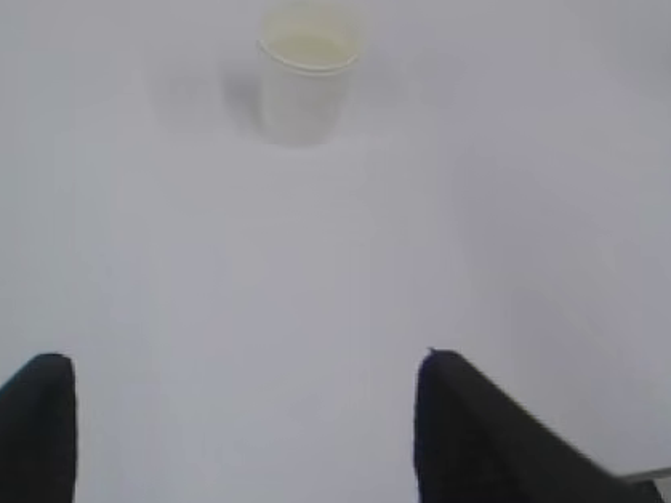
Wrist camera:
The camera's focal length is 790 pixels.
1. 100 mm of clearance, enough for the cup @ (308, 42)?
yes
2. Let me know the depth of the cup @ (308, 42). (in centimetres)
52.7 cm
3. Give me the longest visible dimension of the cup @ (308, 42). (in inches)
3.8 in
